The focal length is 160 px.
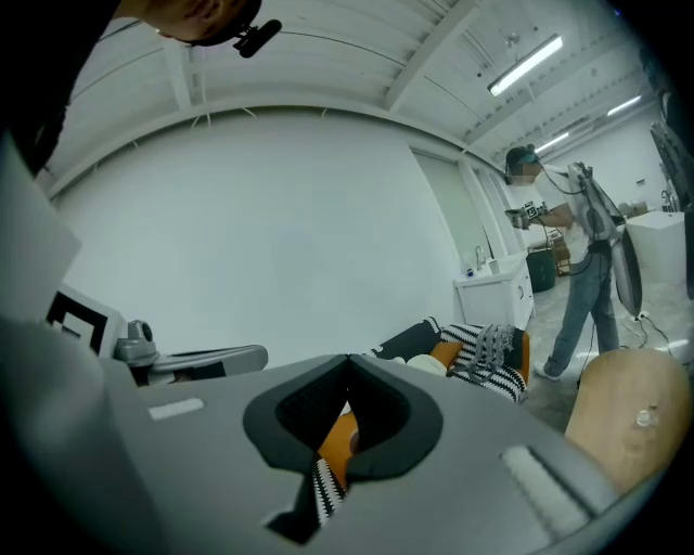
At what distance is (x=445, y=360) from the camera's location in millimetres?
833

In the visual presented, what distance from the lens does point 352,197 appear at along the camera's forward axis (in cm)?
115.6

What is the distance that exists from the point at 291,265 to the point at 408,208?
1.090 metres

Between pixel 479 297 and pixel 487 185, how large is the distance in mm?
3100

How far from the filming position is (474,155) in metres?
2.472

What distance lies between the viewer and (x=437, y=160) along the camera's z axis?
7.077ft

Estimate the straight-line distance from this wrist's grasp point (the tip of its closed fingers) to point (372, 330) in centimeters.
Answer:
96.7

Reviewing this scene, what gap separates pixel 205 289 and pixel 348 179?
1223mm

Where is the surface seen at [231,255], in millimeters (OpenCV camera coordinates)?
(-673, -128, 799)

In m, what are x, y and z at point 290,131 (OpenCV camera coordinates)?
(-0.523, -1.239, 1.074)

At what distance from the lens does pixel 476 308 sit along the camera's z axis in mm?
1238

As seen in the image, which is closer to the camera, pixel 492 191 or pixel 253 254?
pixel 253 254

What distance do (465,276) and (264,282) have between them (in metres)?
1.678

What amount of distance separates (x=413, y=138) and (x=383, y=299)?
2.171m

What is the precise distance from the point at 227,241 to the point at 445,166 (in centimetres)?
312.6

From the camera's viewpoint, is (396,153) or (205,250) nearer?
(205,250)

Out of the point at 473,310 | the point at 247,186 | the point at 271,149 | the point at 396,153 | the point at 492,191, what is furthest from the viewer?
the point at 492,191

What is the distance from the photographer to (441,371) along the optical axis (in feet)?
2.371

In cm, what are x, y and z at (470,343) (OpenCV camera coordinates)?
(73.5, 40.5, 86.0)

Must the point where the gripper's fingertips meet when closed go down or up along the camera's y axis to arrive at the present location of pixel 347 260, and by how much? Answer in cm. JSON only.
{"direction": "up", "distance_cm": 16.4}

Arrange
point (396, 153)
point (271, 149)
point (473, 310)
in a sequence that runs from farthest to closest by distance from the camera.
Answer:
point (396, 153) > point (473, 310) > point (271, 149)

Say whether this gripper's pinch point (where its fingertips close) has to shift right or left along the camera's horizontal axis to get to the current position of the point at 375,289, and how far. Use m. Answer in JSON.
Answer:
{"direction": "right", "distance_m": 0.164}

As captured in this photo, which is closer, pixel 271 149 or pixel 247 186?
pixel 247 186

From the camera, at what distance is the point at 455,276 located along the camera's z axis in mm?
1421

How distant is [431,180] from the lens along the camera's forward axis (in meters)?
1.923

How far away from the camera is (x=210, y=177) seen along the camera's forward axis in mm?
797

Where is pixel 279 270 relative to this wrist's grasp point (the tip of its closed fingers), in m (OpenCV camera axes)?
(-0.403, -0.096, 0.779)
